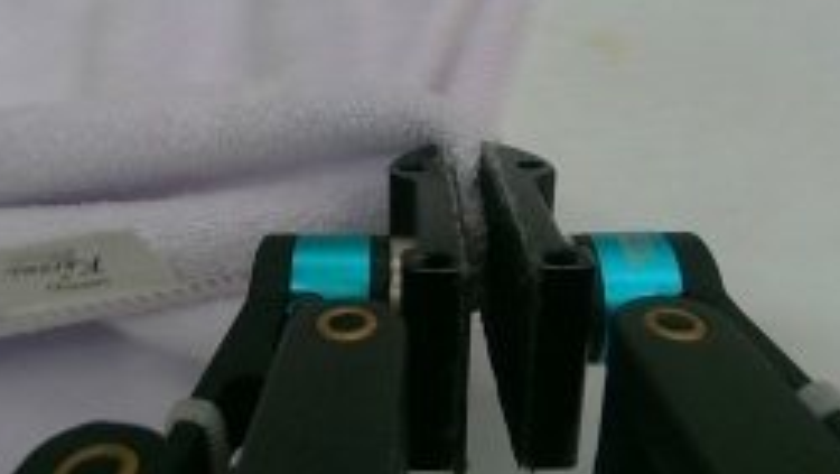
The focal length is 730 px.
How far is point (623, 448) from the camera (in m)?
0.068
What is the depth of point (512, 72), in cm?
15.9
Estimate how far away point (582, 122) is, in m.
0.148
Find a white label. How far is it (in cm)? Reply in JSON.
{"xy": [85, 270], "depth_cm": 12.3}
